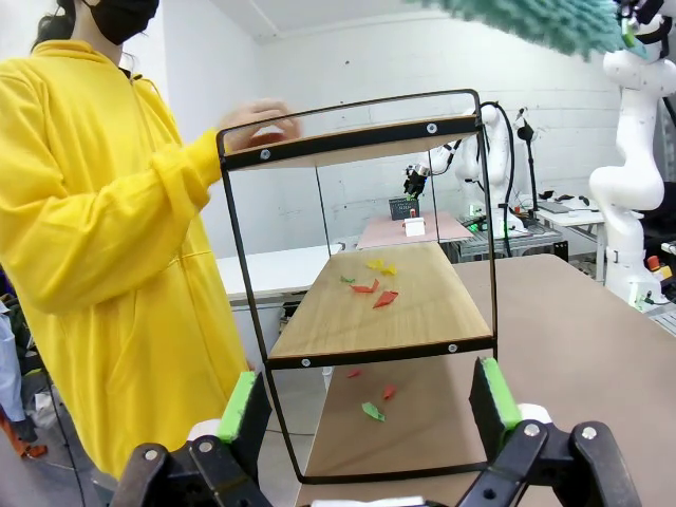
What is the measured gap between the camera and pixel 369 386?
0.549 meters

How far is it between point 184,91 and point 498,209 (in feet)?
6.146

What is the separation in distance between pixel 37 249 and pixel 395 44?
379.4 centimetres

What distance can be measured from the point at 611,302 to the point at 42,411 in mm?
2398

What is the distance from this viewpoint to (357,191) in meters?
3.652

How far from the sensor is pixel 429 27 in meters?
3.274

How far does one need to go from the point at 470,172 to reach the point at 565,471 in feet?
9.031

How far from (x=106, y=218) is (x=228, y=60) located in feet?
9.103

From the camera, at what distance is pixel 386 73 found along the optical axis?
3.406 m

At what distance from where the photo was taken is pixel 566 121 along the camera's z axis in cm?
334.4

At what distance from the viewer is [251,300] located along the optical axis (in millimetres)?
319

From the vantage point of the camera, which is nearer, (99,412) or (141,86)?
(99,412)

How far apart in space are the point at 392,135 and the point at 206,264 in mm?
408

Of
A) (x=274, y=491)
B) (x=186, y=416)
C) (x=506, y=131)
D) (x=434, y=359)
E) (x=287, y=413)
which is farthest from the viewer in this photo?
(x=287, y=413)

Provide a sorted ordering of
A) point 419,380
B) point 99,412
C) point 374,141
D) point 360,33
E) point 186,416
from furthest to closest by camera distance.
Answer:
1. point 360,33
2. point 419,380
3. point 186,416
4. point 99,412
5. point 374,141

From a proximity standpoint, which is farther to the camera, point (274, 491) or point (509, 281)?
point (274, 491)

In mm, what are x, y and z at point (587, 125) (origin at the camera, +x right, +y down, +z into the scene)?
(2682, -1441, 3325)

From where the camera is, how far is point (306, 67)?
3426 millimetres

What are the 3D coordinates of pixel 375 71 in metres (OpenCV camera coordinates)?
(0.362, -1.827, 3.409)

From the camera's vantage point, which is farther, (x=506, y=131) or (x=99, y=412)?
(x=506, y=131)

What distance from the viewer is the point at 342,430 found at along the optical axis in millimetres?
453

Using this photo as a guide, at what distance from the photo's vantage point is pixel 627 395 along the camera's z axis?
1.233 ft

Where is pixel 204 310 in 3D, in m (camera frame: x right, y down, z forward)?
(-0.201, 0.076, 0.550)
